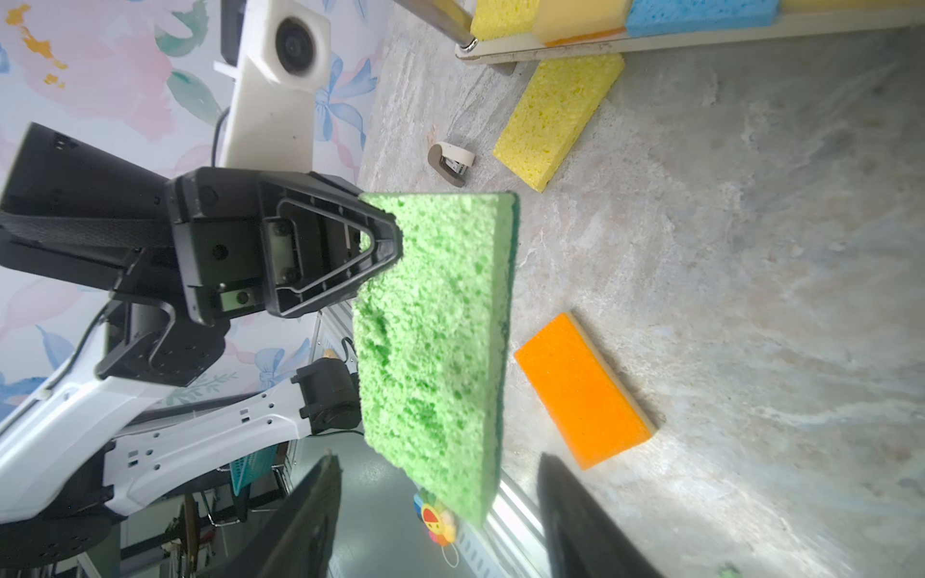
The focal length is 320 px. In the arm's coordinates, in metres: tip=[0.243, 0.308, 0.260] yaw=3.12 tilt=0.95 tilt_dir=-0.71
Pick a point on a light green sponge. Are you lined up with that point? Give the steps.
Light green sponge: at (431, 309)
Spot straight below the gripper: (434, 474)
Gap right in the picture ≈ -0.016 m
Gap up in the picture ≈ 0.045 m
Picture right, in the arm's axes = (cos(yaw), sin(yaw)) = (cos(3.12), sin(3.12)) = (-1.000, 0.022)
Picture up, in the arm's axes = (-sin(yaw), cos(yaw)) = (-0.022, -1.000)
Move = gap right · picture right + gap up · picture up = -0.016 · (-1.000, 0.022) + 0.045 · (-0.022, -1.000) = (0.015, -0.045) m
New position = tip + move = (0.243, 0.308) + (0.015, -0.045) = (0.258, 0.263) m
Distance to move = √(0.015² + (-0.045)²) = 0.047 m
Lined up (within 0.02 m)? 0.047 ≥ 0.02, so no
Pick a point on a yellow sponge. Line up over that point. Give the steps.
Yellow sponge: at (570, 83)
Spot straight below the gripper: (434, 474)
Gap right in the picture ≈ -0.052 m, after correcting for the viewing angle (in raw pixels, the point is right of the landing spot)
Gap up in the picture ≈ 0.246 m
Picture right, in the arm's axes = (cos(yaw), sin(yaw)) = (cos(3.12), sin(3.12)) = (-1.000, 0.022)
Picture up, in the arm's axes = (-sin(yaw), cos(yaw)) = (-0.022, -1.000)
Move = gap right · picture right + gap up · picture up = -0.052 · (-1.000, 0.022) + 0.246 · (-0.022, -1.000) = (0.047, -0.247) m
New position = tip + move = (0.243, 0.308) + (0.047, -0.247) = (0.290, 0.061) m
Distance to move = √(0.047² + (-0.247)²) = 0.251 m
Lined up before the move (within 0.02 m)? 0.251 ≥ 0.02, so no
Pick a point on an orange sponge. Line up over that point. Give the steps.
Orange sponge: at (602, 422)
Spot straight below the gripper: (434, 474)
Gap right in the picture ≈ -0.040 m, after correcting for the viewing angle (in raw pixels, the point is right of the landing spot)
Gap up in the picture ≈ -0.043 m, after correcting for the viewing angle (in raw pixels, the point is above the landing spot)
Picture right, in the arm's axes = (cos(yaw), sin(yaw)) = (cos(3.12), sin(3.12)) = (-1.000, 0.022)
Picture up, in the arm's axes = (-sin(yaw), cos(yaw)) = (-0.022, -1.000)
Move = gap right · picture right + gap up · picture up = -0.040 · (-1.000, 0.022) + (-0.043) · (-0.022, -1.000) = (0.041, 0.042) m
New position = tip + move = (0.243, 0.308) + (0.041, 0.042) = (0.284, 0.350) m
Distance to move = √(0.041² + 0.042²) = 0.059 m
Lined up before the move (within 0.02 m)? 0.059 ≥ 0.02, so no
